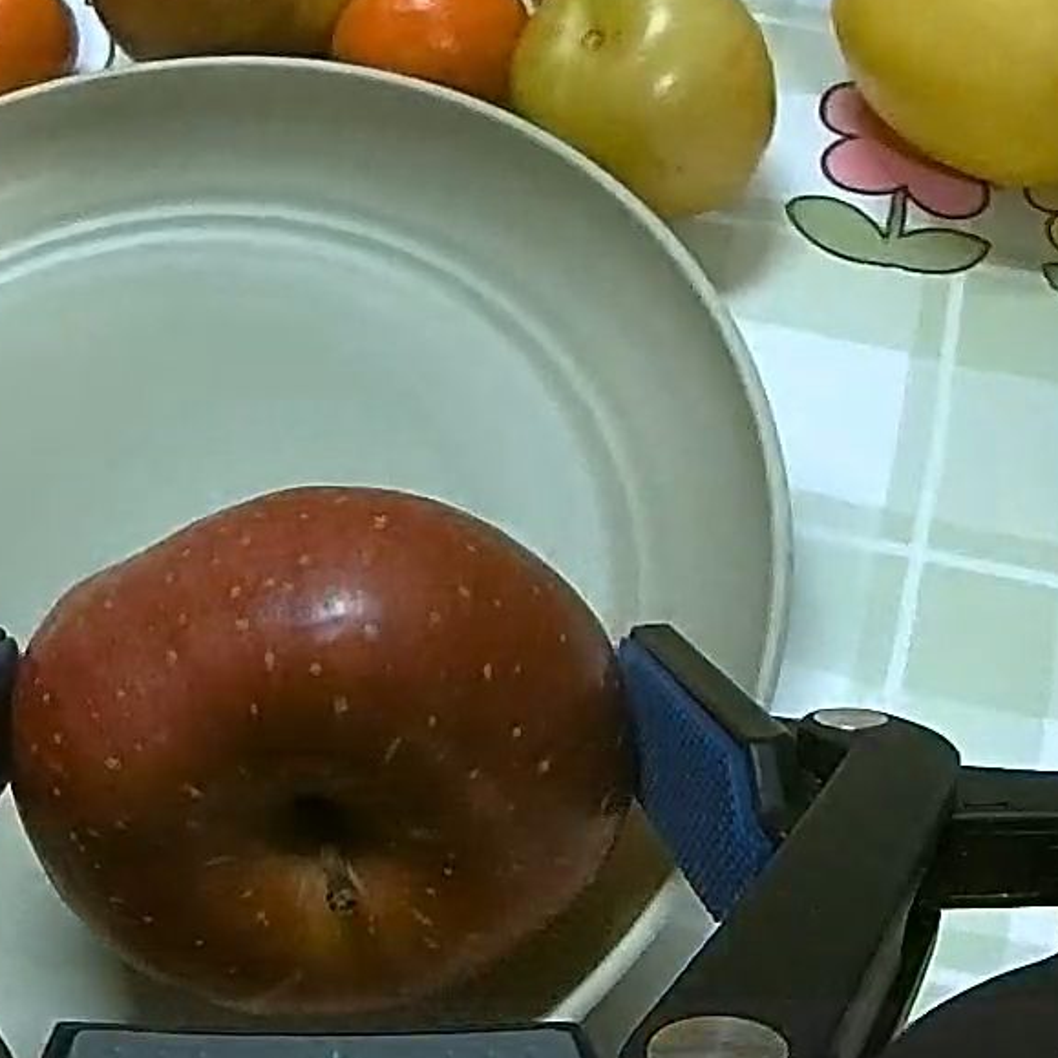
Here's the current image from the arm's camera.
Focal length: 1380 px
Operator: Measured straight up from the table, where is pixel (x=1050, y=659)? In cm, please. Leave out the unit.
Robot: 0.0
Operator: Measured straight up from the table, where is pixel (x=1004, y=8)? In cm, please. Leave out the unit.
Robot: 4.3
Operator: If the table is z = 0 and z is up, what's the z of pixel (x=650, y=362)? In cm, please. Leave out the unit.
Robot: 1.8
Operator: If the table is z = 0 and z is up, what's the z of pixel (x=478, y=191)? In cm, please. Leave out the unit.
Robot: 1.8
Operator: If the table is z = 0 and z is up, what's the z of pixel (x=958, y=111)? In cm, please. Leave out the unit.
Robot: 2.6
